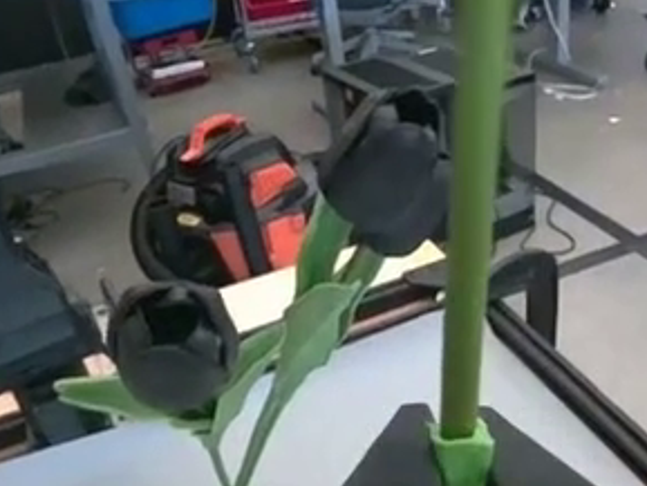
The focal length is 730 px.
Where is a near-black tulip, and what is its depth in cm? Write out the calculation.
Pixel: (171, 339)
Opposite edges: (108, 348), (238, 348)
Size in pixels = 238 - 108 = 130 px
True size ≈ 3.3 cm
Distance from the camera = focal length * true size / size in pixels = 730 * 3.3 / 130 = 18.5 cm
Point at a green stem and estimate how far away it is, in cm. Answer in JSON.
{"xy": [484, 119], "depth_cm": 8.2}
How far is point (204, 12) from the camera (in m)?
3.919
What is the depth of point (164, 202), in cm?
183.5
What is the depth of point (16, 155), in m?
2.517
